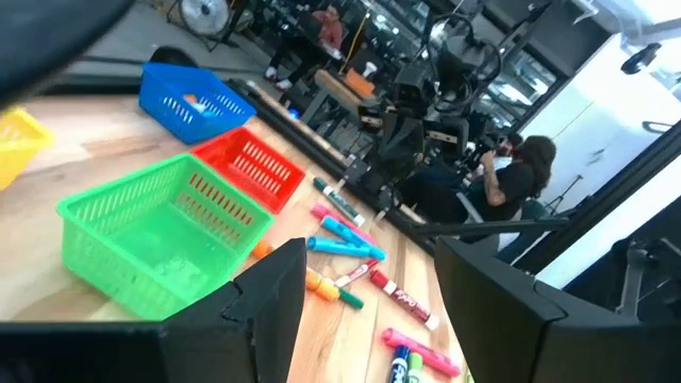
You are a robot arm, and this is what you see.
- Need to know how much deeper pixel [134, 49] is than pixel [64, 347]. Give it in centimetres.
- about 268.7 cm
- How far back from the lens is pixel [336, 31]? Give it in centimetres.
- about 399.1 cm
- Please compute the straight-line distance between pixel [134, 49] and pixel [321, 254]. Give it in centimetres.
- about 304.3 cm
